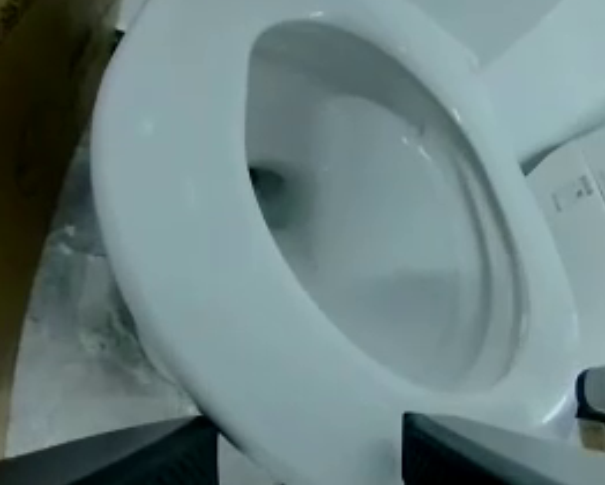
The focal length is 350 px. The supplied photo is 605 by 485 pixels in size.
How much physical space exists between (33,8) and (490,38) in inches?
17.84

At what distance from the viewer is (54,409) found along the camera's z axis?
366mm

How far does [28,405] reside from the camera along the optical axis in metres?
0.353

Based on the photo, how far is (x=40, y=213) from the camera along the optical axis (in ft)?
1.274

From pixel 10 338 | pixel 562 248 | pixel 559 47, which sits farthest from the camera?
pixel 562 248

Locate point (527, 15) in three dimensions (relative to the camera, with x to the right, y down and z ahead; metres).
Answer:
(0.254, -0.263, 0.313)

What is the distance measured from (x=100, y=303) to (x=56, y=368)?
104 millimetres

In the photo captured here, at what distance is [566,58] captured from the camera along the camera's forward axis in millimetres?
603

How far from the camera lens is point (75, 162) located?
495 mm

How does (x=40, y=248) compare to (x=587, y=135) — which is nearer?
(x=40, y=248)

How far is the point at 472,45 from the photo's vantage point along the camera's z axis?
0.350 metres

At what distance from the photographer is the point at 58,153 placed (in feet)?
1.341

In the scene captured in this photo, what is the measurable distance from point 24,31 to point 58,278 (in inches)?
13.01

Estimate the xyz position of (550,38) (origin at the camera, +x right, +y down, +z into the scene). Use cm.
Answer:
(51.1, -42.9, 56.6)

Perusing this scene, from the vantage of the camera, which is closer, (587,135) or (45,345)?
(45,345)

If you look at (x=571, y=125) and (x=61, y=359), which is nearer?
(x=61, y=359)

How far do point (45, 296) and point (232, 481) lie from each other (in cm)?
36.5

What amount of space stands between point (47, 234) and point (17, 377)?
0.199 m

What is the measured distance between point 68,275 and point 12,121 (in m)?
0.257

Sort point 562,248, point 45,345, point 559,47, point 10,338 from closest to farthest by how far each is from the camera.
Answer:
point 10,338 < point 45,345 < point 559,47 < point 562,248

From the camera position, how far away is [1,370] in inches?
12.23

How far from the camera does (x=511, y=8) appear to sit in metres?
0.308

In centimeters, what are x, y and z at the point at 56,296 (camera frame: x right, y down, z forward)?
(-33.5, 7.2, 41.7)
